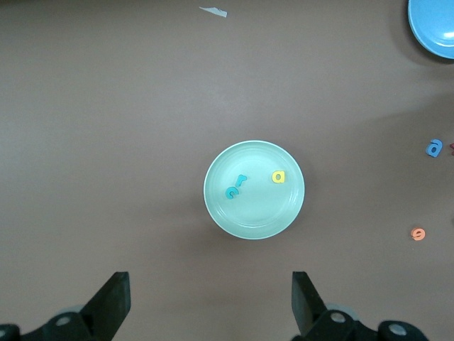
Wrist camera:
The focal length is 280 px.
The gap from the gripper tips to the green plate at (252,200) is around 40 centimetres.
